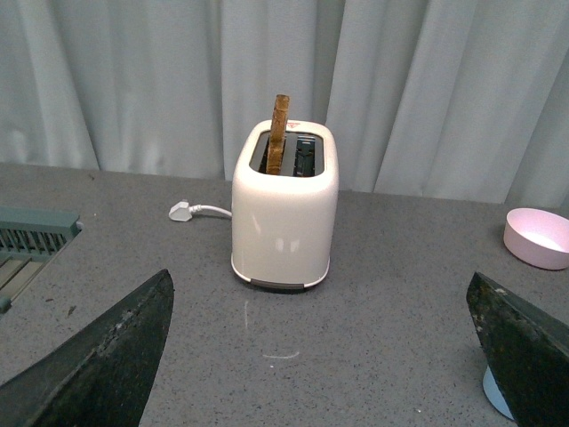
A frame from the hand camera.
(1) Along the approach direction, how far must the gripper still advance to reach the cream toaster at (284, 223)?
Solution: 27.7 cm
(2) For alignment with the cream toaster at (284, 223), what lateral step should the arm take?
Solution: left: 0.9 cm
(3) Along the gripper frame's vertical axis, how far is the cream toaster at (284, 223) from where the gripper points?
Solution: down: 14.5 cm
